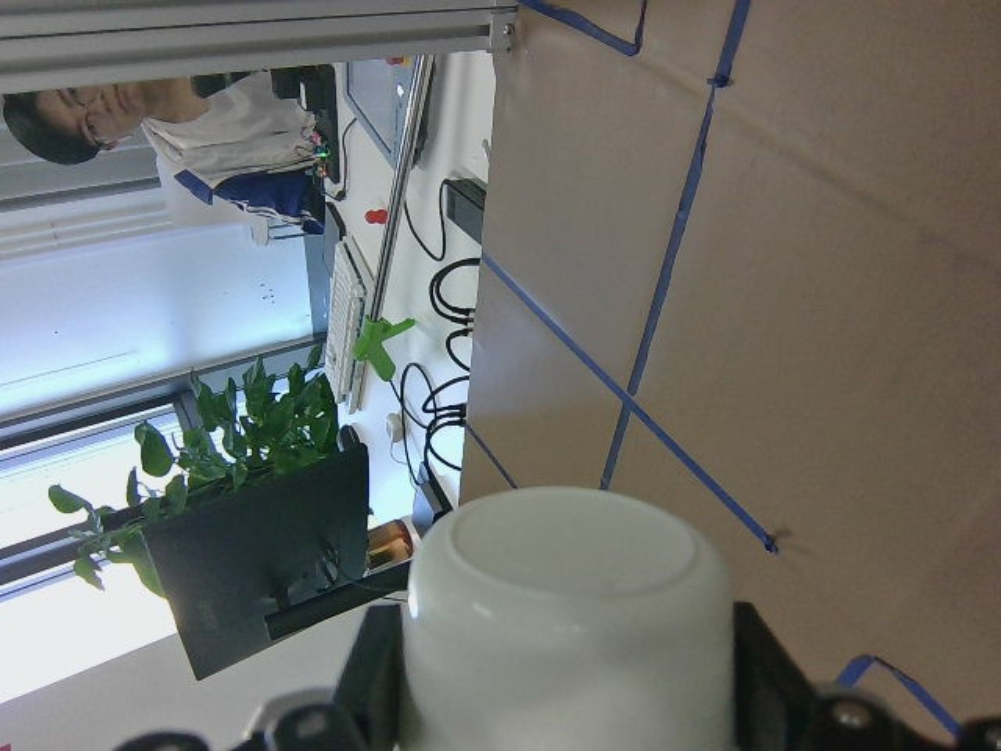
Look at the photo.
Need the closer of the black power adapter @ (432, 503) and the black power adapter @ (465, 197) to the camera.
The black power adapter @ (465, 197)

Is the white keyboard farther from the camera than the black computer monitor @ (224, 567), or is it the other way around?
The white keyboard

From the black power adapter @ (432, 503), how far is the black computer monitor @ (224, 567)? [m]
0.345 m

